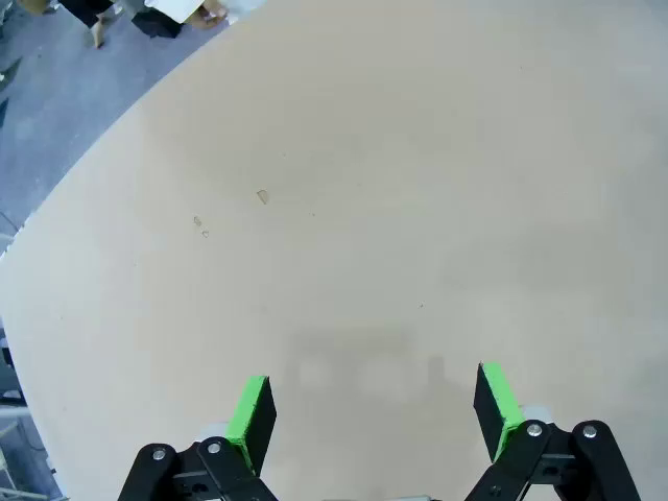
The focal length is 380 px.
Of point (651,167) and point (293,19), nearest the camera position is point (651,167).
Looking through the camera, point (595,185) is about 22.3 cm away.
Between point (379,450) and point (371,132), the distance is 22.5 cm.
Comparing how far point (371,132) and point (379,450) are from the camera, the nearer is point (379,450).
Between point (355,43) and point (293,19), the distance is 7.1 cm.
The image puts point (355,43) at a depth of 28.4 cm.
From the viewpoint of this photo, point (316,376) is 24.7 cm away.
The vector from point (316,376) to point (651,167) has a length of 30.3 cm.
